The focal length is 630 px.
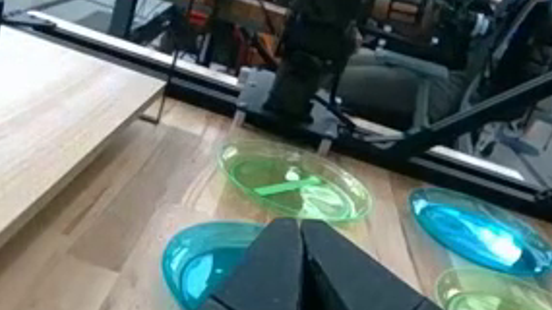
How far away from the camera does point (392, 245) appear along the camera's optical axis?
1.921ft

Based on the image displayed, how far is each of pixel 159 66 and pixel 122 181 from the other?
30.2 cm

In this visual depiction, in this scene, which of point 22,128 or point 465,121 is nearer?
point 22,128

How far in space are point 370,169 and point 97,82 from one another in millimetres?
338

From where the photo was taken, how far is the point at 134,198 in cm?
50.9

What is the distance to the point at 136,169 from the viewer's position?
1.836 feet

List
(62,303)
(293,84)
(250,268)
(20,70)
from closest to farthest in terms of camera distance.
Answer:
(250,268) → (62,303) → (20,70) → (293,84)

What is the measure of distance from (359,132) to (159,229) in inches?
14.66

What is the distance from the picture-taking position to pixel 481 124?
29.49 inches

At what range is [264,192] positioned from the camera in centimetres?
60.0

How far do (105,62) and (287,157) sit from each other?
8.78 inches

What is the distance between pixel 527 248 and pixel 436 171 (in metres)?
0.157

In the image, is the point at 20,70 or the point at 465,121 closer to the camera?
the point at 20,70

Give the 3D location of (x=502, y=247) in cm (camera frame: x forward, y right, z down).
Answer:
(64.4, 22.7, 9.2)

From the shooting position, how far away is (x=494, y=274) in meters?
0.595

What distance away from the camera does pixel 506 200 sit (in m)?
0.783

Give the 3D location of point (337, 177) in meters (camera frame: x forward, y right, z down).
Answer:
(0.689, 0.066, 0.024)

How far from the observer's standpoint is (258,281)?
0.259 feet

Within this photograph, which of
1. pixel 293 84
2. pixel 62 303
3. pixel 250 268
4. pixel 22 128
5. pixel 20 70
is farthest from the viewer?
pixel 293 84

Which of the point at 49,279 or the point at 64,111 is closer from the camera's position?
the point at 49,279

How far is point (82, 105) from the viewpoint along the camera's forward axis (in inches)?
21.10

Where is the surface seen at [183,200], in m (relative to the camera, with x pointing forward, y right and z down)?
(0.534, -0.080, 0.039)

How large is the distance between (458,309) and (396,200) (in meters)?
0.194
